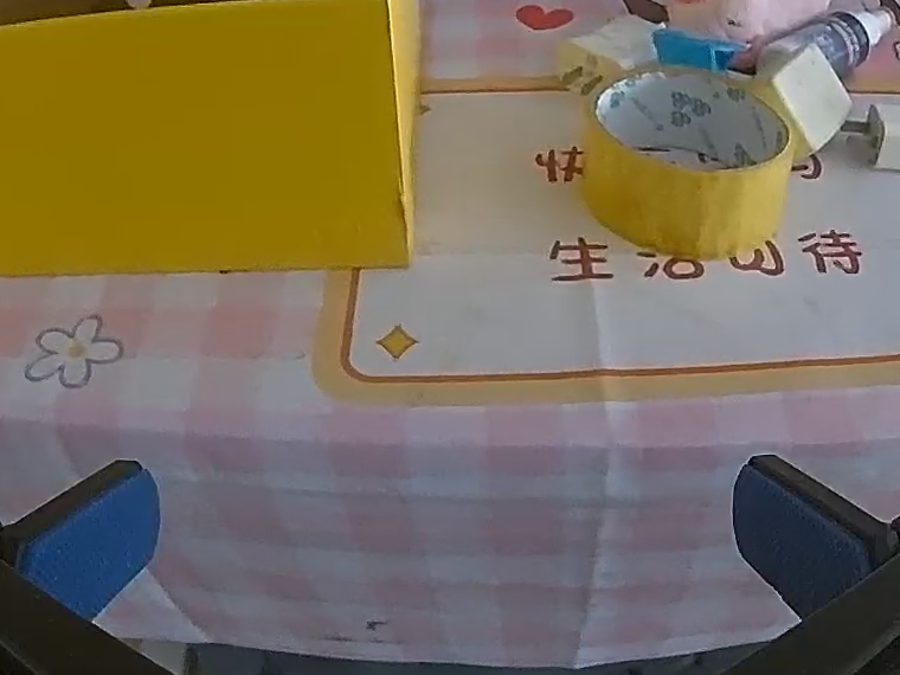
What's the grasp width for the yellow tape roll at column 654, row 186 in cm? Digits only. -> 8.3
